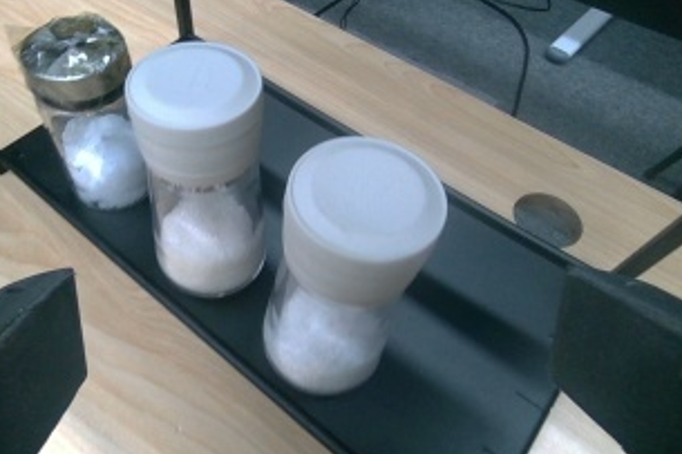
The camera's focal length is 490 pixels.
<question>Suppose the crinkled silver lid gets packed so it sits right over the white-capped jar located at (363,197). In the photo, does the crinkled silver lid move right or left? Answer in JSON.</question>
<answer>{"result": "right"}</answer>
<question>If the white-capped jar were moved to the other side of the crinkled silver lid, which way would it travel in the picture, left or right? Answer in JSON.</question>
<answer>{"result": "left"}</answer>
